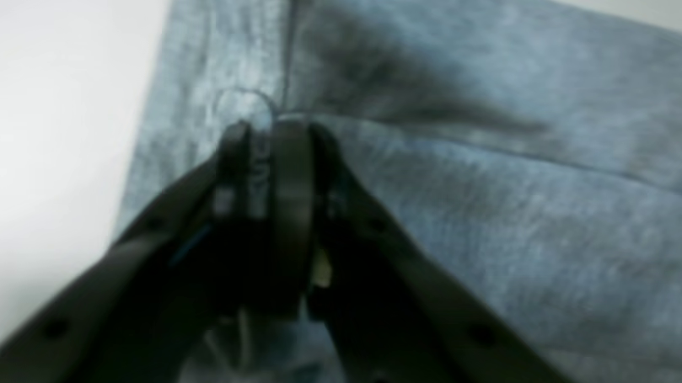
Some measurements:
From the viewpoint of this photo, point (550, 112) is 6.2in away.
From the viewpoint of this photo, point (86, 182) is 4.9in away.
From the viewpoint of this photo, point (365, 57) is 5.2in away.
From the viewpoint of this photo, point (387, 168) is 5.6in away.
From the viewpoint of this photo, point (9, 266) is 4.7in away.
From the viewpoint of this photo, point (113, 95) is 4.9in away.
